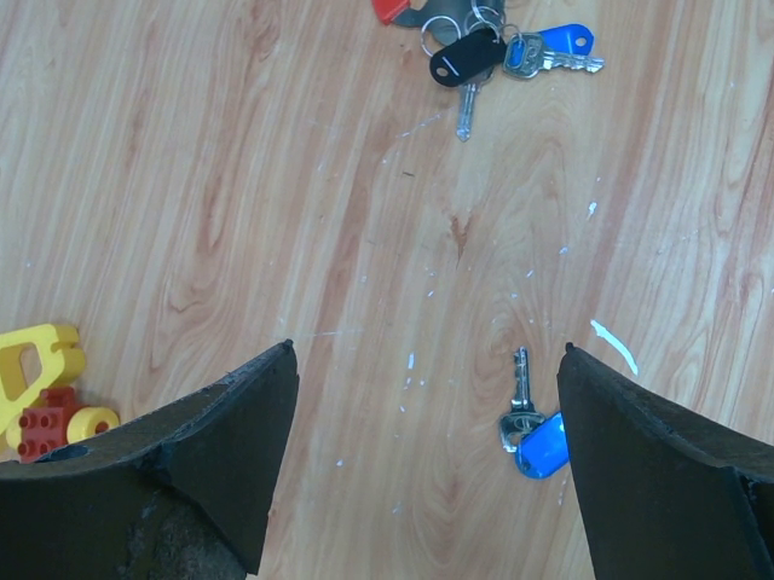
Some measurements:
[request] Rotating the picture 90 degrees counterclockwise, which would sit farther right, the black-headed key at pixel [474, 53] or the blue key at pixel [542, 452]?
(a) the blue key (b) the black-headed key
[reply] (a)
[request] With pixel rows counted downward from the top edge, which has the smaller row number, the black-headed key at pixel [474, 53] or the blue key at pixel [542, 452]?
(a) the black-headed key (b) the blue key
[reply] (a)
[request] If someone blew on the blue key at pixel [542, 452] from the side facing away from the middle of the photo, which way would it drift in the image, right or left?
(a) left (b) right
[reply] (a)
